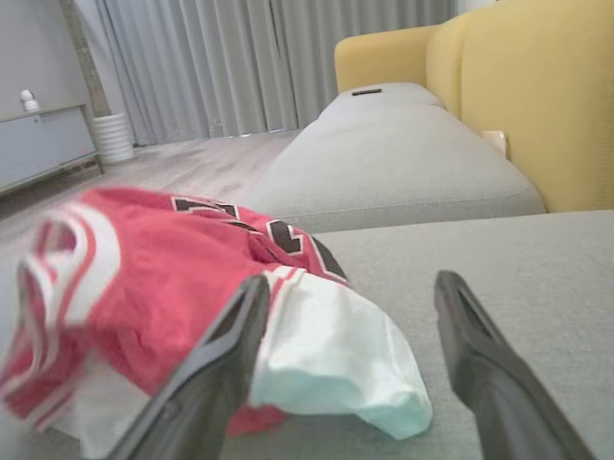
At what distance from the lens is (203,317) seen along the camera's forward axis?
0.623 feet

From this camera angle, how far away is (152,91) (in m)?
4.076

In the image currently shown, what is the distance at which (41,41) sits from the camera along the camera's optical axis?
10.616ft

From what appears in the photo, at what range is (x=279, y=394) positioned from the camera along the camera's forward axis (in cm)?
19.4

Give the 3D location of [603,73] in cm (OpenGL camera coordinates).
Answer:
(39.8, 21.2, -52.1)

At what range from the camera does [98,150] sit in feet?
10.476

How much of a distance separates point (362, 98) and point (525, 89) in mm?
1227

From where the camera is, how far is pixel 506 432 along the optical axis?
6.3 cm

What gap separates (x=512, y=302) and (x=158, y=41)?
4.263 metres

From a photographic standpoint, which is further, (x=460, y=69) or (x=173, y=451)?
(x=460, y=69)

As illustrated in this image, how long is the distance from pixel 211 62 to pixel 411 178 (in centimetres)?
362.8

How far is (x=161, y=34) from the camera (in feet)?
12.694

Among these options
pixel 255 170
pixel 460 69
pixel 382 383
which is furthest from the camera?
pixel 255 170

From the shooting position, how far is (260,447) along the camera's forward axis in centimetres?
22.1

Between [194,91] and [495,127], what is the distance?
11.478 ft

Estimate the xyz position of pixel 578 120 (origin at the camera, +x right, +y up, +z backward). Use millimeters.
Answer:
(403, 165, -579)

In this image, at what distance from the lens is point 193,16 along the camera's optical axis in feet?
12.369

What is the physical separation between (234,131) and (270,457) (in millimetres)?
4090

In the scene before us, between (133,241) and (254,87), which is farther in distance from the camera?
(254,87)

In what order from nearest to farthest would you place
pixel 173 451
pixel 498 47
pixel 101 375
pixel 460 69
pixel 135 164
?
1. pixel 173 451
2. pixel 101 375
3. pixel 498 47
4. pixel 460 69
5. pixel 135 164

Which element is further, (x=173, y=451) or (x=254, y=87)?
(x=254, y=87)

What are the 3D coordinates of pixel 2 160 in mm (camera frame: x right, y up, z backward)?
(-1650, 376, -2384)

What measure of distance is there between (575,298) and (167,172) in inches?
116.13
